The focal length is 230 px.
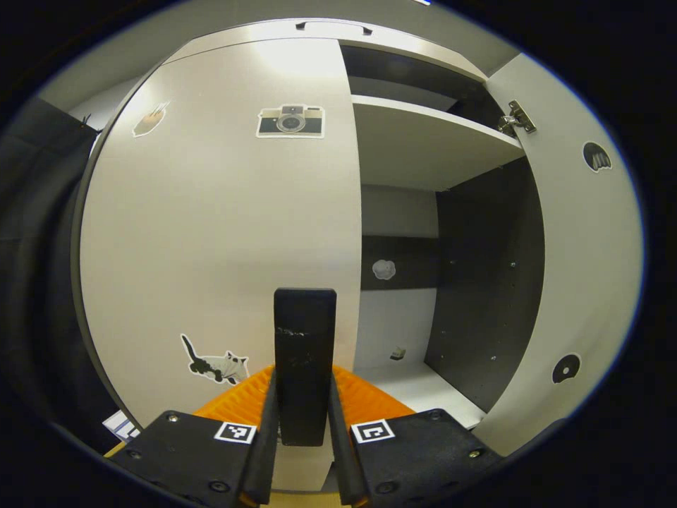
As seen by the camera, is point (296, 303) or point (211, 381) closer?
point (296, 303)

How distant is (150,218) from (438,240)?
0.49 metres

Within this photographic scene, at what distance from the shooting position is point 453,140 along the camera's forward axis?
22.9 centimetres

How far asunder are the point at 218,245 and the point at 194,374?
12.1 centimetres

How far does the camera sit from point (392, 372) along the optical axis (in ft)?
1.38

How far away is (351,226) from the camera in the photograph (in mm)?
148

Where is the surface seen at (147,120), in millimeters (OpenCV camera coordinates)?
(-177, -155, 121)

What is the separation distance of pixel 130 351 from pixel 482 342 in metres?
0.46

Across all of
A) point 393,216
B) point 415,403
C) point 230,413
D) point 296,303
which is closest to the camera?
point 230,413

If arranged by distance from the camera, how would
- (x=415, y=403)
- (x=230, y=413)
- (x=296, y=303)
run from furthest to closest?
1. (x=415, y=403)
2. (x=296, y=303)
3. (x=230, y=413)

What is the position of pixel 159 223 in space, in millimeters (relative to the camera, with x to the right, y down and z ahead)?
(-130, -27, 127)

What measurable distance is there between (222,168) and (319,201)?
7.7 cm

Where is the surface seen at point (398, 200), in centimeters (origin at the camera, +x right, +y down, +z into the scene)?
(13.0, -12.9, 45.9)

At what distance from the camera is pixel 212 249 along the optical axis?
0.440 feet

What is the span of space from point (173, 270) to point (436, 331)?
1.589 ft

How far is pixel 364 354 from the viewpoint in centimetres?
44.3

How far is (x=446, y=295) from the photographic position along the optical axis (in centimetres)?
42.1

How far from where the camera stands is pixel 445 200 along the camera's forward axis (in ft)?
1.42

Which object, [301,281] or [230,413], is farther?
[301,281]

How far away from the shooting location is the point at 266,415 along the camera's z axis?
66 mm

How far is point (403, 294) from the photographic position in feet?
1.50

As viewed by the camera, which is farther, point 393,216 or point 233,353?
point 393,216

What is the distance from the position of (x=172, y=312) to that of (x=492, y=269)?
404 mm
